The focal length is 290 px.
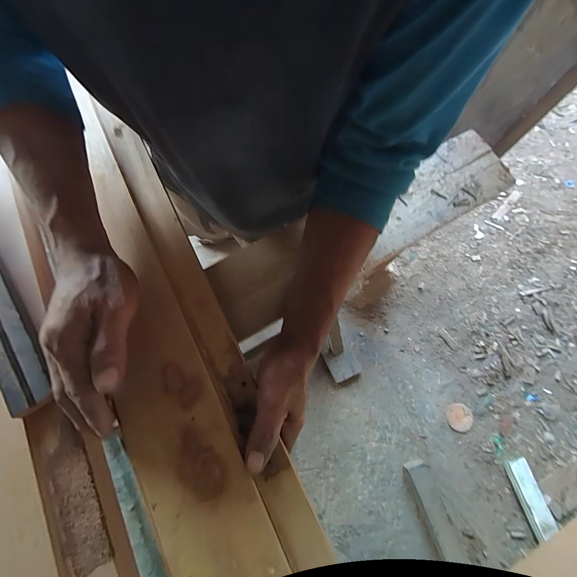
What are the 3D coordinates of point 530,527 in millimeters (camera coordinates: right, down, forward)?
(870, 858, 1057)

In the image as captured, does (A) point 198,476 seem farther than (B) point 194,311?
No

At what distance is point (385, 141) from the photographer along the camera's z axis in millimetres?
255

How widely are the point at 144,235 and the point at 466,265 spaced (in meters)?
1.302

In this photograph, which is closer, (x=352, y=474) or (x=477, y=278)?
(x=352, y=474)

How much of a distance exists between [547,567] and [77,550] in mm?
1513

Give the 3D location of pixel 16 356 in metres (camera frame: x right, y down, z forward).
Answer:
(-0.260, 0.065, 0.282)

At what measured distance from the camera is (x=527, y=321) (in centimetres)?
119.6

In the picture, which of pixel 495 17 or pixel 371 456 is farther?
pixel 371 456

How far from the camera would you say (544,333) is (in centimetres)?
119.3

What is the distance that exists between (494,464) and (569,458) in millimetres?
280

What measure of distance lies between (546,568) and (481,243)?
46.99 inches

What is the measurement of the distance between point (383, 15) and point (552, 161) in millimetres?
1881

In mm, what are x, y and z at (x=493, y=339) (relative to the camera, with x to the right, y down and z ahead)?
(818, 202, 1174)

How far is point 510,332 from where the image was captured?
46.51 inches

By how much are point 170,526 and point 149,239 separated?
283 mm

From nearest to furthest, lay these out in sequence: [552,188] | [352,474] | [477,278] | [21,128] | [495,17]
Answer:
[495,17] → [21,128] → [352,474] → [477,278] → [552,188]

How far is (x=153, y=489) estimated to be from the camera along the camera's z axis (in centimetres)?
26.6

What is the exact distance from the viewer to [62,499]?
0.269m

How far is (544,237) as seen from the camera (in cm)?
128.2

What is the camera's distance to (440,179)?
42.9 centimetres

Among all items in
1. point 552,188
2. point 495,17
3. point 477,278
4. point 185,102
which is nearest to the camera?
point 495,17

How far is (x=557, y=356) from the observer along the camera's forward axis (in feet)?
3.915
